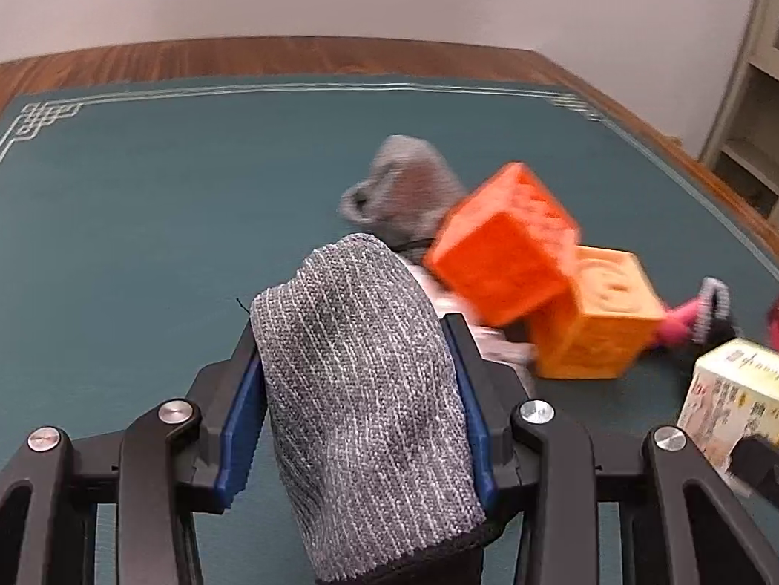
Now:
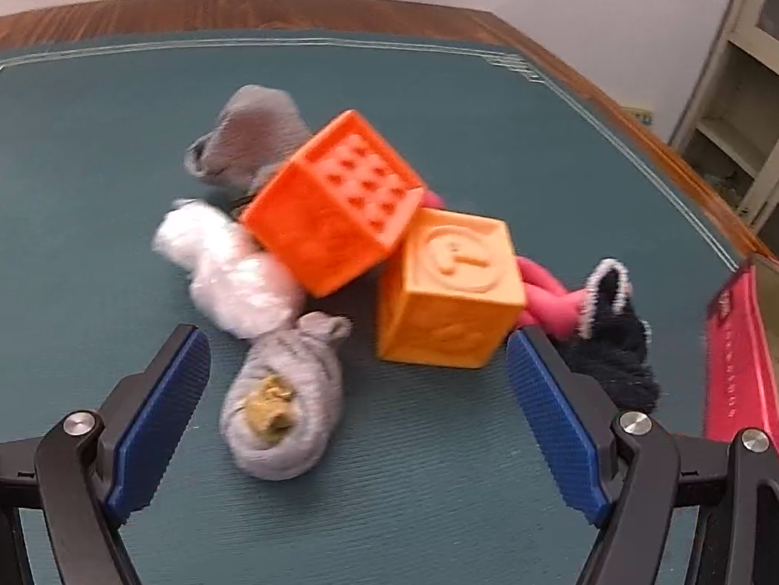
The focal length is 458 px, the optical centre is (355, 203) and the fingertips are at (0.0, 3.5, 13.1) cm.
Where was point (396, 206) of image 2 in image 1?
[563, 244]
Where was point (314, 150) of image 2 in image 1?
[505, 200]
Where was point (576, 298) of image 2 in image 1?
[683, 313]
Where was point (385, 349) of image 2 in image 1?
[547, 368]
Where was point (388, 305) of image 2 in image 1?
[549, 329]
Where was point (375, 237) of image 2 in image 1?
[559, 272]
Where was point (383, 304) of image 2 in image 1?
[539, 329]
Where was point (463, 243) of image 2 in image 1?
[607, 272]
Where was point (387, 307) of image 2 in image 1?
[547, 331]
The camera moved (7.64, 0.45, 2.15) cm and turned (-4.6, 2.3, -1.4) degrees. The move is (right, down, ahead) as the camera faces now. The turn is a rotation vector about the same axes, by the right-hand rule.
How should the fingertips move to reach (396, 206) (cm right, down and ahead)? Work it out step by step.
In image 1: (563, 244)
Lens distortion: too large to triangulate
Depth by eye ≈ 19.7 cm
Right of the camera = (x - centre x) * depth / focal length = (396 - 355) * 19.7 / 458 = 1.8 cm
Down from the camera = (y - centre y) * depth / focal length = (206 - 203) * 19.7 / 458 = 0.1 cm
From the fingertips = (right, down, depth) - fingertips = (1.8, 0.1, 19.7) - (0.0, 3.5, 13.1) = (1.8, -3.4, 6.6) cm
Is that point where the fingertips would close? no
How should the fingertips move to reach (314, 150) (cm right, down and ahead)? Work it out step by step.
In image 1: (505, 200)
Lens distortion: small
Without the rotation = (505, 200) rotated by (4.6, -2.3, 1.4) degrees = (486, 167)
Disparity in x = 486 - 314 = 172 px
Pixels from centre = 486 - 355 = 131 px
Depth = (focal length * move right - pixels from centre * move ahead) / disparity = (458 * 7.64 - 131 * 2.15) / 172 = (3499.12 - 281.65) / 172 = 3217.47 / 172 = 18.7 cm
Right of the camera = (x - centre x) * depth / focal length = (314 - 355) * 18.7 / 458 = -1.7 cm
Down from the camera = (y - centre y) * depth / focal length = (150 - 203) * 18.7 / 458 = -2.2 cm
From the fingertips = (right, down, depth) - fingertips = (-1.7, -2.2, 18.7) - (0.0, 3.5, 13.1) = (-1.7, -5.7, 5.6) cm
Is that point where the fingertips would close? no
